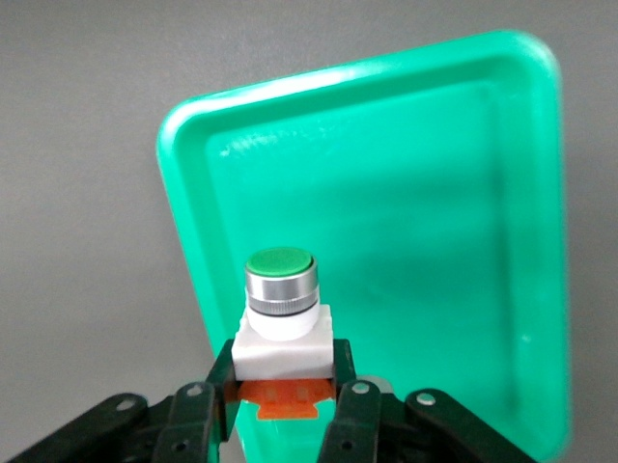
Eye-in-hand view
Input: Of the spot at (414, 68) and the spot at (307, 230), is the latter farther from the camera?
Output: yes
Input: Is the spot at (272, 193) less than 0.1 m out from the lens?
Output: no
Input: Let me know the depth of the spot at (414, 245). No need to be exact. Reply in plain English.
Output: About 0.29 m from the camera.
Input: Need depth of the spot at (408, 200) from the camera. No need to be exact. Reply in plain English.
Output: Looks like 0.28 m.
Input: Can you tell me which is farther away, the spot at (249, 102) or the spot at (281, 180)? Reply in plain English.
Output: The spot at (281, 180) is deeper.
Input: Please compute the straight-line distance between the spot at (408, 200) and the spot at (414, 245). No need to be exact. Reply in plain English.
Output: Around 0.04 m.
